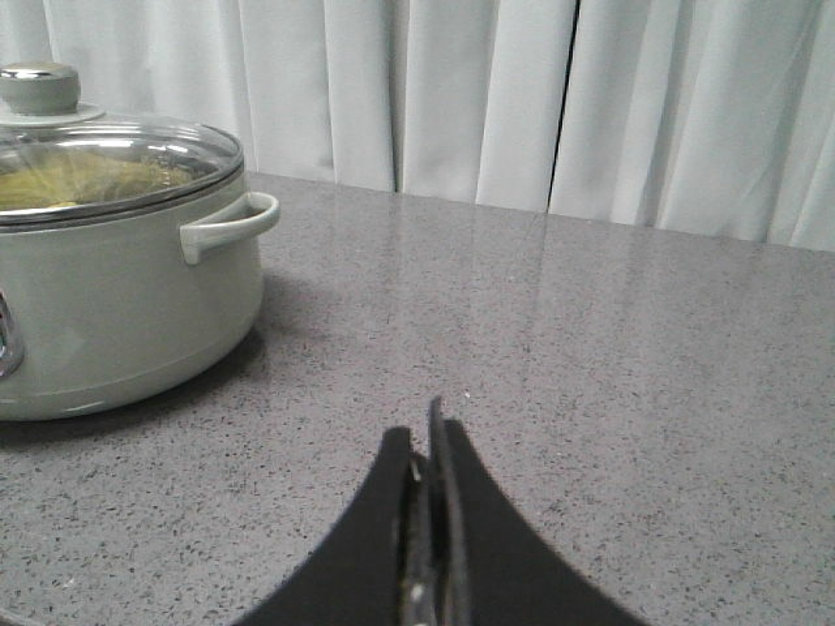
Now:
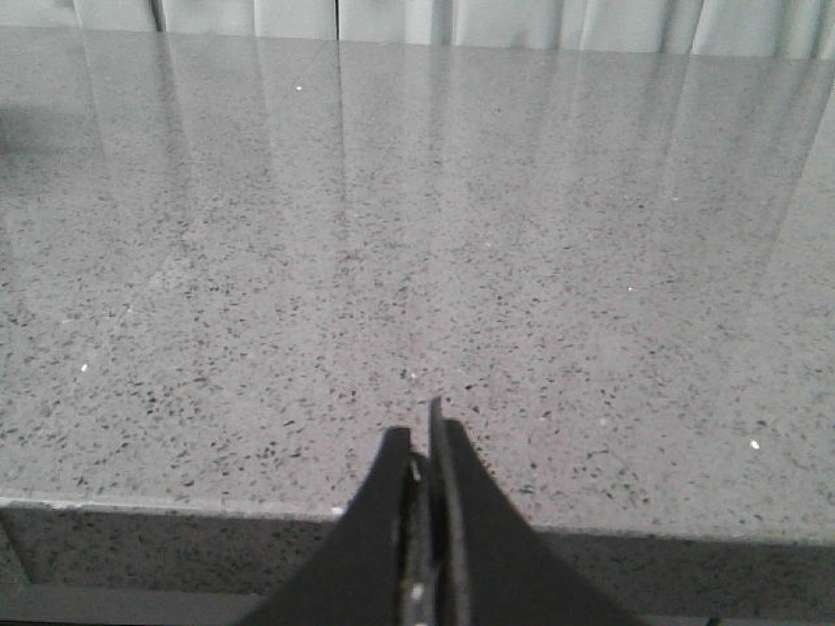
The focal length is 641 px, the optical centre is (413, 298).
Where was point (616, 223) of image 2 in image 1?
[808, 507]
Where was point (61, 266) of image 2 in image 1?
[328, 472]
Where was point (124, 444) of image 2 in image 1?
out of view
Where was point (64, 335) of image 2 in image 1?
hidden
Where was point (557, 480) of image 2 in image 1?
out of view
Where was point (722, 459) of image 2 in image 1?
out of view
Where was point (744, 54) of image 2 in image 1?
out of view
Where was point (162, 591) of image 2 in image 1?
out of view
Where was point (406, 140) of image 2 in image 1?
[606, 357]
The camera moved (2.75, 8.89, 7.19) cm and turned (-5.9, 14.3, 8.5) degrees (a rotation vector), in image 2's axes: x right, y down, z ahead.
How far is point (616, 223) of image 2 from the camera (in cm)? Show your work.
In image 1: (808, 507)
Lens distortion: small
Corrected for the turn = (808, 507) rotated by (5.9, -14.3, -8.5) degrees = (625, 376)
Disparity in y = 376 − 223 = 153 px
Pixels from centre = 376 − 298 = 78 px
Depth = (focal length × move down − pixels from centre × move ahead) / disparity = (641 × 8.89 − 78 × 7.19) / 153 = (5698.49 − 560.82) / 153 = 5137.67 / 153 = 33.6 cm
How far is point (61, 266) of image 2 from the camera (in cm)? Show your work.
In image 1: (328, 472)
Lens distortion: small
Corrected for the turn = (328, 472) rotated by (5.9, -14.3, -8.5) degrees = (184, 434)
Disparity in y = 434 − 266 = 168 px
Pixels from centre = 434 − 298 = 136 px
Depth = (focal length × move down − pixels from centre × move ahead) / disparity = (641 × 8.89 − 136 × 7.19) / 168 = (5698.49 − 977.84) / 168 = 4720.65 / 168 = 28.1 cm
